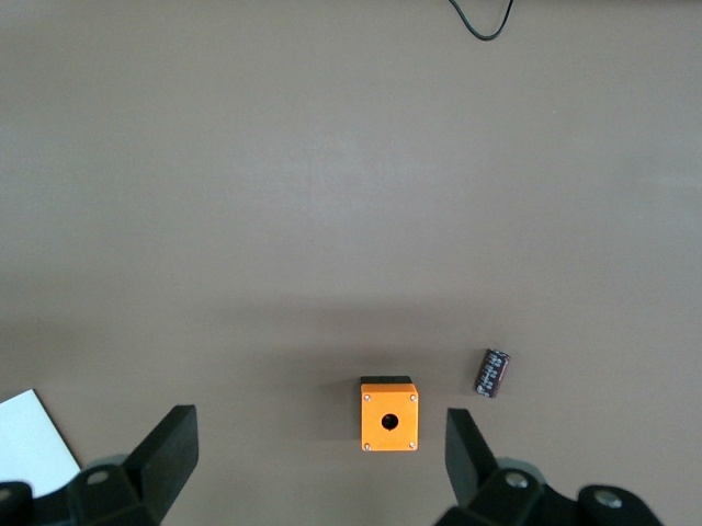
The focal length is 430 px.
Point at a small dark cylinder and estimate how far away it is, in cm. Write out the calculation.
Position in the image: (491, 372)
Edges: (482, 395), (499, 351)
Size in pixels = √((499 − 482)² + (395 − 351)²) = 47 px
True size ≈ 6.5 cm
Depth = focal length × true size ÷ size in pixels = 430 × 6.5 ÷ 47 = 59.5 cm
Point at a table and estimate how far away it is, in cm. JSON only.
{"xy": [318, 450], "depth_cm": 60.8}
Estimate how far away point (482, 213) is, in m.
0.583
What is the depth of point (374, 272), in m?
0.587
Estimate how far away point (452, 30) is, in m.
0.561
